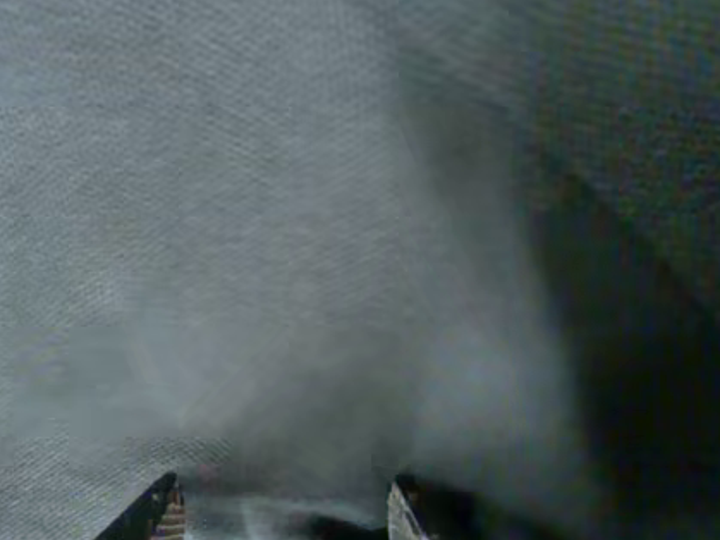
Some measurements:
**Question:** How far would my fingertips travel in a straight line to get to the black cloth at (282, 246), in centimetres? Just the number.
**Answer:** 4.7

